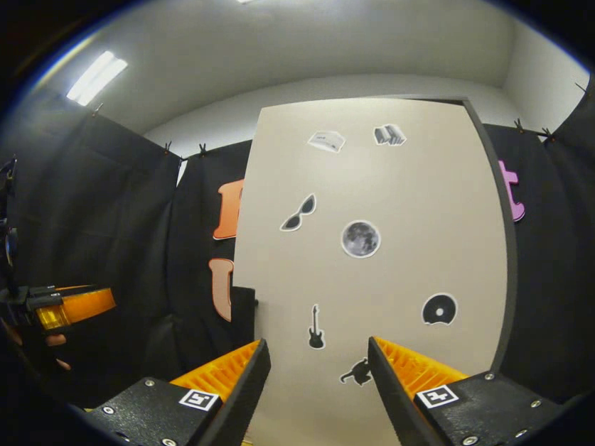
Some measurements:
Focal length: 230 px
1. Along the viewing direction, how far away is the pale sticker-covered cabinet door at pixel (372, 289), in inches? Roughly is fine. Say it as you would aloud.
ten inches
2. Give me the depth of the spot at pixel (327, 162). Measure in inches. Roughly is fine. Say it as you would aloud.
twelve inches
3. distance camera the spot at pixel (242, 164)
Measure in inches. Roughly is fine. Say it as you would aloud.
thirty-three inches
